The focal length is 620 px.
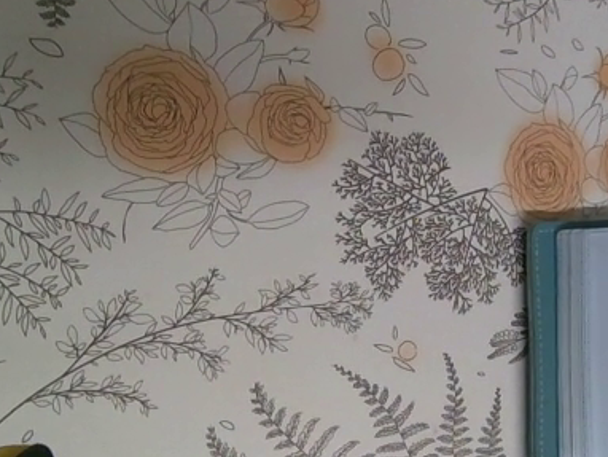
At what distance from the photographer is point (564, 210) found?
0.24 metres

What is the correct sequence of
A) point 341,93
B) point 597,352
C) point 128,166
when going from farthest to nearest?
1. point 597,352
2. point 341,93
3. point 128,166

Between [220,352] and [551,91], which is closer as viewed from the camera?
[220,352]

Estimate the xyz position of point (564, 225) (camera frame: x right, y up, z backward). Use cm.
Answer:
(10.2, 0.1, -23.5)

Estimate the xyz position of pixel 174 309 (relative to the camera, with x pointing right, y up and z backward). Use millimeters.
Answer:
(-40, -25, -196)

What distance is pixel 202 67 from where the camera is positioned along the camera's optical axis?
0.653ft

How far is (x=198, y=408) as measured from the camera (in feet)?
0.65

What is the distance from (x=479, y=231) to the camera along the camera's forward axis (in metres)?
0.23

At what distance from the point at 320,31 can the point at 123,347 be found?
0.397 ft

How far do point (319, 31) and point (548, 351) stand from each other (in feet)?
0.48

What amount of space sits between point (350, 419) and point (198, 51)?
13.3 centimetres

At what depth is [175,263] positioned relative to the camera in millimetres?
196

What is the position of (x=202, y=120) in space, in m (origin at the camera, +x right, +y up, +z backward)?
(-0.032, 0.034, -0.199)

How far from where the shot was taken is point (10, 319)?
182 mm

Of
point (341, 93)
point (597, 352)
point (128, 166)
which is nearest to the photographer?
point (128, 166)

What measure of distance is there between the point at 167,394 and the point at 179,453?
0.063 ft

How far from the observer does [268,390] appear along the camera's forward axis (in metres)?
0.20

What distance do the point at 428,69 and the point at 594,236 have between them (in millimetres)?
92

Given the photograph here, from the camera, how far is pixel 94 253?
0.19 meters

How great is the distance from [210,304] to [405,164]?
3.29 inches

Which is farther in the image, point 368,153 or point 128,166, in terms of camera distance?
point 368,153

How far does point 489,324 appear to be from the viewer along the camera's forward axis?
9.14 inches

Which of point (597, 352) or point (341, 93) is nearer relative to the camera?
point (341, 93)
